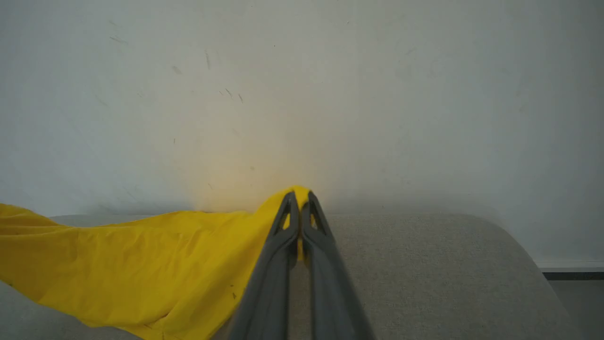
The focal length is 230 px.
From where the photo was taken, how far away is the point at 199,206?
2.000 ft

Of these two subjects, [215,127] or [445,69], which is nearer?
[445,69]

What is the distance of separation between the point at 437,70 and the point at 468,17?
69 millimetres

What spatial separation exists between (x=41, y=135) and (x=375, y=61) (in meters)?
0.78

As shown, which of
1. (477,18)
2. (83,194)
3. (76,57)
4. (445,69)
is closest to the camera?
(477,18)

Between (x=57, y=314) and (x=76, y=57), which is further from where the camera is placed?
(x=76, y=57)

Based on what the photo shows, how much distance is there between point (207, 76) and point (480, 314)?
0.50m

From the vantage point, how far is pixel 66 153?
57.3cm

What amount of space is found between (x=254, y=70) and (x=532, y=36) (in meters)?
0.38

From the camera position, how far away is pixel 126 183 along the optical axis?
0.61 meters

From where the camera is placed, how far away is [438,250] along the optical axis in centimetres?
31.8

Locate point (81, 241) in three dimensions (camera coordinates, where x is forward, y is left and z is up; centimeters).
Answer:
(27.8, 26.8, -9.0)

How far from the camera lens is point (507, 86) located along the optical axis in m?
0.32

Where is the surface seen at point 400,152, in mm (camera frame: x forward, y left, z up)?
(415, -181, 29)

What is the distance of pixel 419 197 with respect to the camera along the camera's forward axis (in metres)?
0.47

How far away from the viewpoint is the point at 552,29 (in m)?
0.27

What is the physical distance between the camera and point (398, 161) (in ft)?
1.40

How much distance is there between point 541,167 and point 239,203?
0.60m

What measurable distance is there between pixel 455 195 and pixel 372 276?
27.6 centimetres

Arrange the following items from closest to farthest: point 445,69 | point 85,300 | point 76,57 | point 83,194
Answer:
point 85,300
point 445,69
point 76,57
point 83,194

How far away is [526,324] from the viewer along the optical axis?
233 millimetres

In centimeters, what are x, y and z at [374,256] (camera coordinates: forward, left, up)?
(32.4, -10.6, -12.2)
